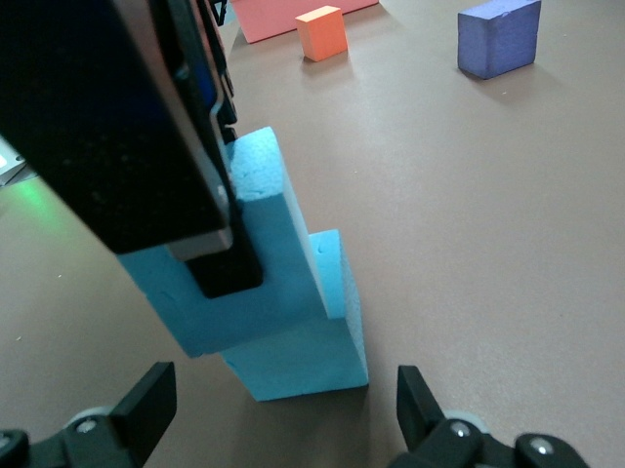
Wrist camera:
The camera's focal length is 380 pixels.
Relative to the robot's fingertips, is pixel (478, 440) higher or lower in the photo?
lower
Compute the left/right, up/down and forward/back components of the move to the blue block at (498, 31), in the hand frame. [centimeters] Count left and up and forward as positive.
[-20.1, 24.2, 24.7]
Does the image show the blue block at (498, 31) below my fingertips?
no
